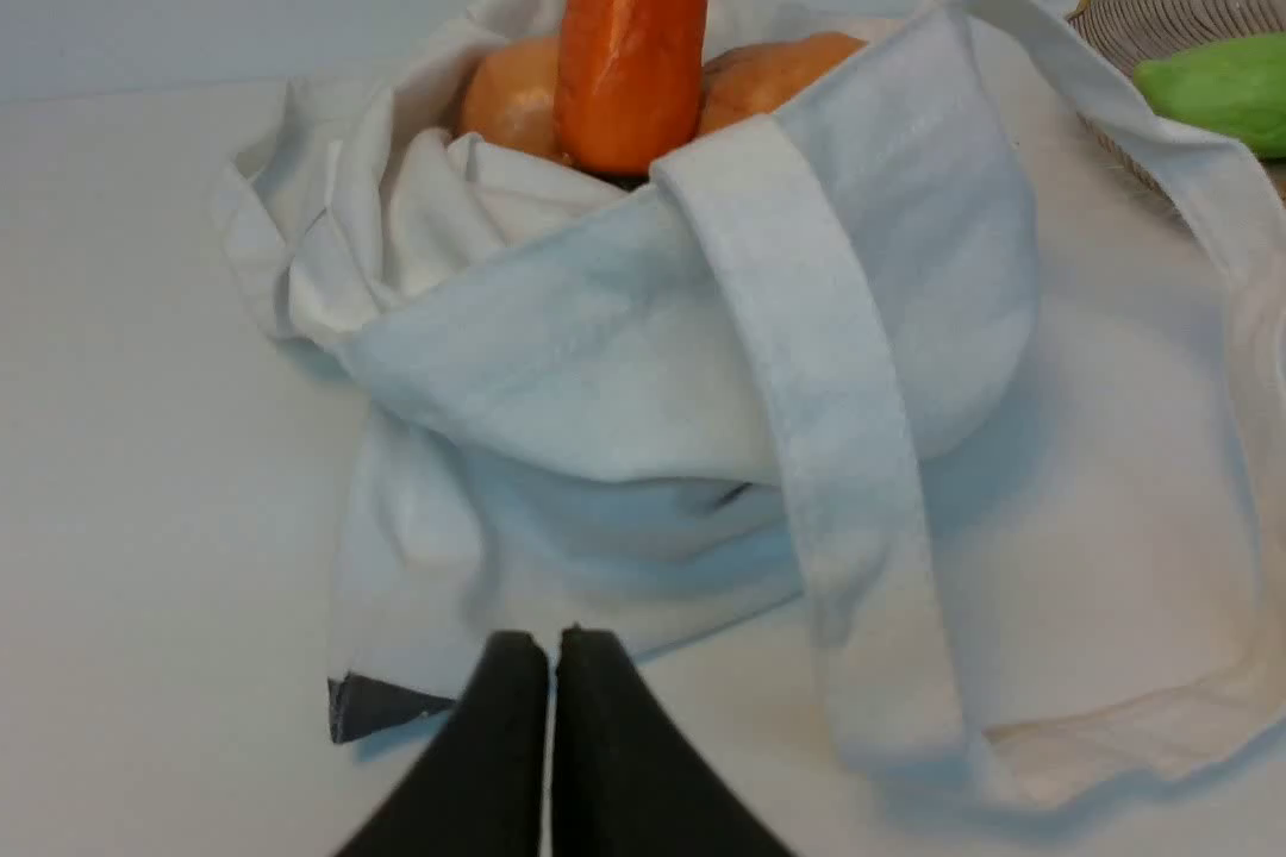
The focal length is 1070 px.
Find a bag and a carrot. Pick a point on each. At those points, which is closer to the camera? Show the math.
Bag: at (674, 364), depth ≈ 24.4 cm
Carrot: at (632, 39), depth ≈ 27.4 cm
Compare the depths: 24.4 < 27.4
Answer: bag
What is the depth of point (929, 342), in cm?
25.9
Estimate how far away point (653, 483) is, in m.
0.261
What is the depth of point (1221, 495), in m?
0.315
